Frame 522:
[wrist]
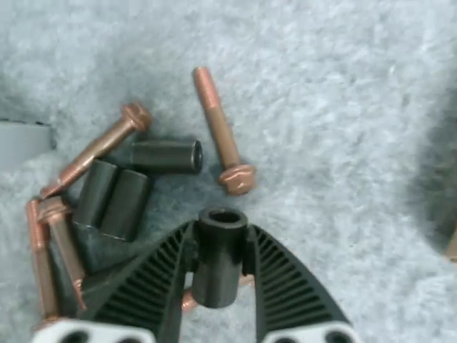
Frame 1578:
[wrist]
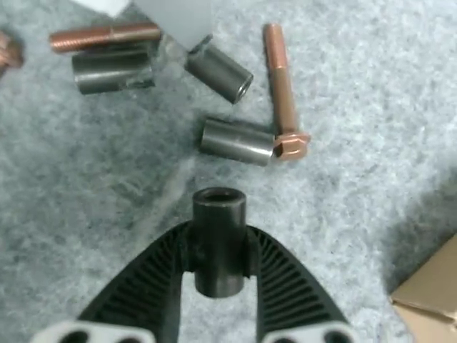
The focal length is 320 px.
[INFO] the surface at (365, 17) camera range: 7.8 inches
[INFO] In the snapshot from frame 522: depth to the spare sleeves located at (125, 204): 6.4 inches
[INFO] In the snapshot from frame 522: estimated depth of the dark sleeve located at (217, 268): 4.8 inches
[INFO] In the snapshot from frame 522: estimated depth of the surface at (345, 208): 6.2 inches
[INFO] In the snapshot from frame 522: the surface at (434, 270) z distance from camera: 5.8 inches
